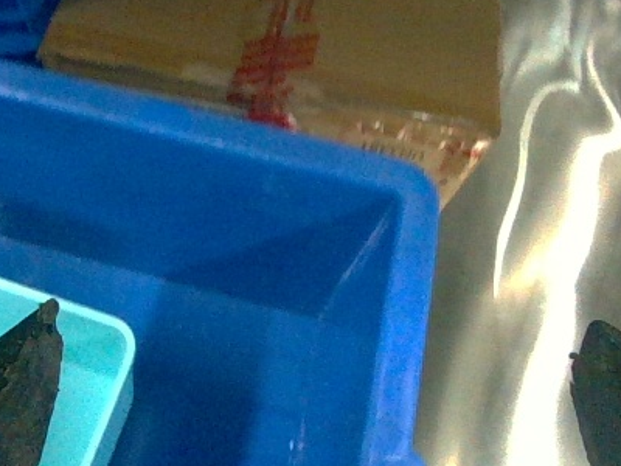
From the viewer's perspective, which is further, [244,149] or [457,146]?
[457,146]

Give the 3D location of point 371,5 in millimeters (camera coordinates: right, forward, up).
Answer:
(53, 541, 200)

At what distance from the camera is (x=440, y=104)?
513 millimetres

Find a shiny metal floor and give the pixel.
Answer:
(547, 226)

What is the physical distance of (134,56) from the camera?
48.1 centimetres

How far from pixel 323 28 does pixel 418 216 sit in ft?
1.008

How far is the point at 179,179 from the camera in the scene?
0.286m

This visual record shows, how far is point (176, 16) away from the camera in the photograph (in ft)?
1.649

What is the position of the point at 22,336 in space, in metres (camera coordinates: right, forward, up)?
(-0.042, 0.088, -0.015)

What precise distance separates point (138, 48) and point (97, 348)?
26.6 cm

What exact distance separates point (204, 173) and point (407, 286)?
0.335ft

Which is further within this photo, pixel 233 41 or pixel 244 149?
pixel 233 41

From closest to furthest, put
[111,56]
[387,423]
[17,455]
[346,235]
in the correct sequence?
[17,455]
[387,423]
[346,235]
[111,56]

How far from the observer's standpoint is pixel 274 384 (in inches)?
15.50

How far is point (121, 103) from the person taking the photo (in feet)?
0.863

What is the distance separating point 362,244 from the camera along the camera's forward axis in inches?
11.99

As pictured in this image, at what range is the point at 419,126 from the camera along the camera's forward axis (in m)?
0.514

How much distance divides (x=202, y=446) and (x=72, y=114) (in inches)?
8.49
